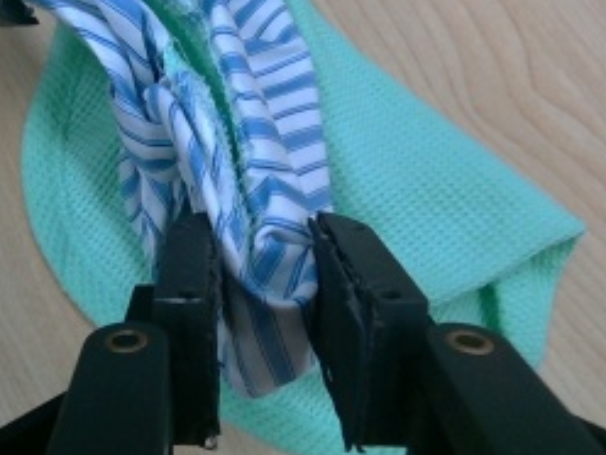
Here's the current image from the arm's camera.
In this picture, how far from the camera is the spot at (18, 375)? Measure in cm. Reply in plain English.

The spot at (18, 375) appears at a camera distance of 14.3 centimeters.

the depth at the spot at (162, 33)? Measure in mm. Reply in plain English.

Relative to the camera, the spot at (162, 33) sits at a depth of 95 millimeters.

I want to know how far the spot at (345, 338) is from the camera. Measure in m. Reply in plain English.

The range from the camera to the spot at (345, 338) is 0.079 meters.

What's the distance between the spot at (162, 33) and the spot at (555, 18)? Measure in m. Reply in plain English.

Measured in 3D, the distance from the spot at (162, 33) to the spot at (555, 18) is 0.176 meters.

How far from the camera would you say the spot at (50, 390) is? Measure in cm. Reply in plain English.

The camera is separated from the spot at (50, 390) by 14.4 centimeters.

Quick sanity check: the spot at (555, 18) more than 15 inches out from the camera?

no

